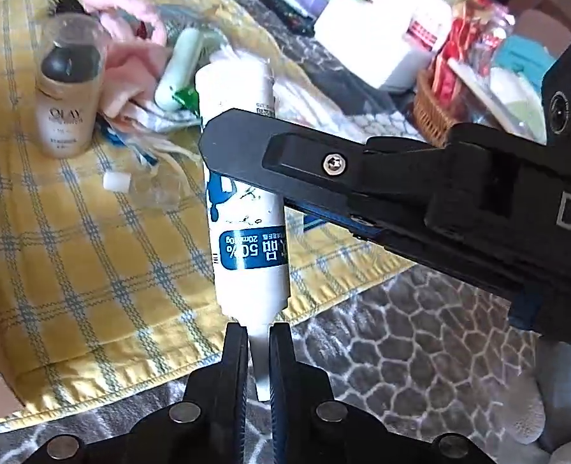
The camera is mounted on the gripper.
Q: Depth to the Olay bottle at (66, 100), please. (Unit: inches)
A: 8.3 in
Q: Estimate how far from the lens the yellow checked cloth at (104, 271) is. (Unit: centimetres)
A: 21.5 cm
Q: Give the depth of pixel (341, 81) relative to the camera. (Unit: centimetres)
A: 53.4 cm
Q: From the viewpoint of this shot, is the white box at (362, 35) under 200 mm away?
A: no
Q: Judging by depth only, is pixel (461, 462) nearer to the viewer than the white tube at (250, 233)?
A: yes
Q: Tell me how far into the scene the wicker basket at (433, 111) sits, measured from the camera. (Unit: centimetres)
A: 48.0 cm
